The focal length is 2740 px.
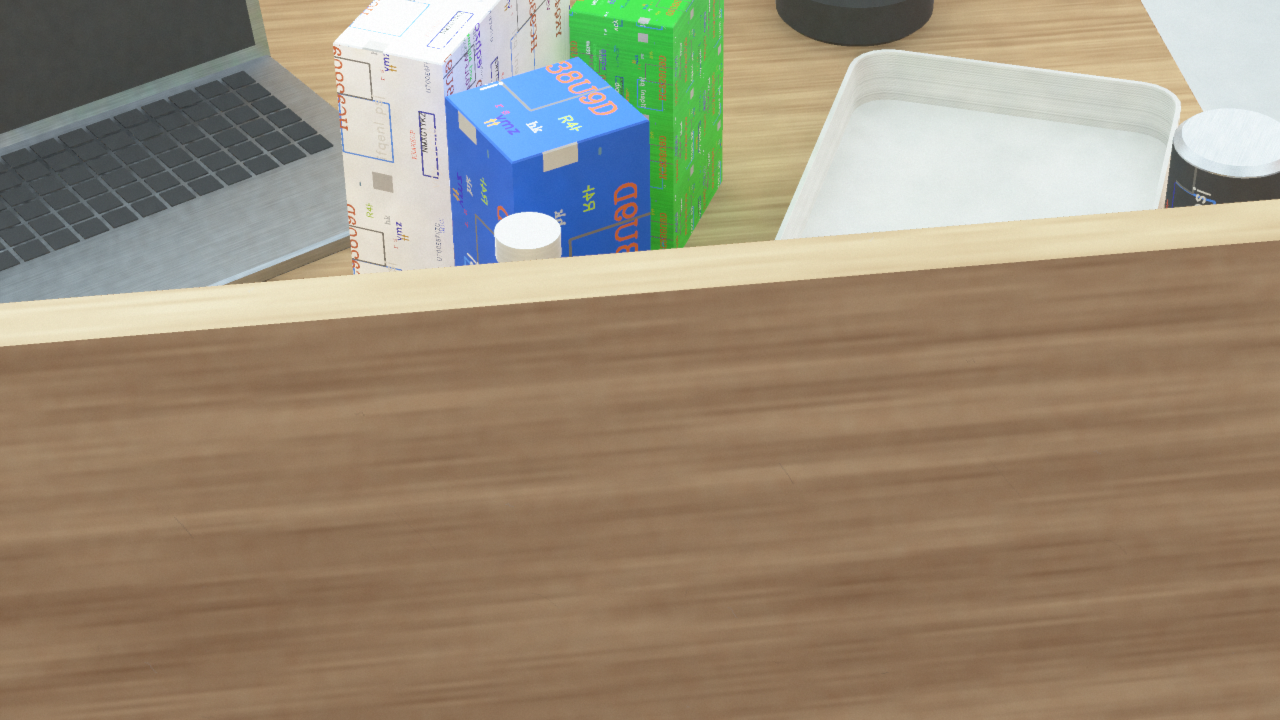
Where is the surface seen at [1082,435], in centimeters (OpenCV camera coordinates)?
(12.8, 2.2, 79.2)

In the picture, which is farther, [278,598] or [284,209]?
[284,209]

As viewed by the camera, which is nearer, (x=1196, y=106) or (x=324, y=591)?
(x=324, y=591)

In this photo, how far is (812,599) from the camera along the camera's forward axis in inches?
32.16

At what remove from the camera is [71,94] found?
1686 mm

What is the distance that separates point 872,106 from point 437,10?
15.73 inches

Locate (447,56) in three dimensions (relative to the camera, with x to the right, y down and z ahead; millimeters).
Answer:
(-96, -152, 1367)

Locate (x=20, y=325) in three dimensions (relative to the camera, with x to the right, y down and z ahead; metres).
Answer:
(-0.166, -0.009, 0.733)

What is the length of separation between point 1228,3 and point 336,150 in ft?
6.209

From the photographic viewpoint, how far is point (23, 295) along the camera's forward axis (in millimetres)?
1545

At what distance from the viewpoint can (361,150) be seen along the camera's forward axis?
1413 mm

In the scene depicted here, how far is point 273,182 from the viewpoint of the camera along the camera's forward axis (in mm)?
1636

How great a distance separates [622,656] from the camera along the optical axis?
2.692 ft

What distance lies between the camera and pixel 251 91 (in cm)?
171.8

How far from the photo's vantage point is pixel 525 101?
4.323 feet

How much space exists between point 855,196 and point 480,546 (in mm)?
877

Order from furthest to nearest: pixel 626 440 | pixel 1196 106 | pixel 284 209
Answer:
pixel 1196 106 > pixel 284 209 > pixel 626 440

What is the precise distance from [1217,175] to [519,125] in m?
0.387

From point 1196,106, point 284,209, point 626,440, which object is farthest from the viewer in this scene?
point 1196,106

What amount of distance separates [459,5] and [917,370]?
68.6cm

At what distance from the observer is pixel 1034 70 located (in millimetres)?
1682

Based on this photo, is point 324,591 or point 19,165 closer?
point 324,591

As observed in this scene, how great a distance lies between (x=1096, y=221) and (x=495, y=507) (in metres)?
0.188
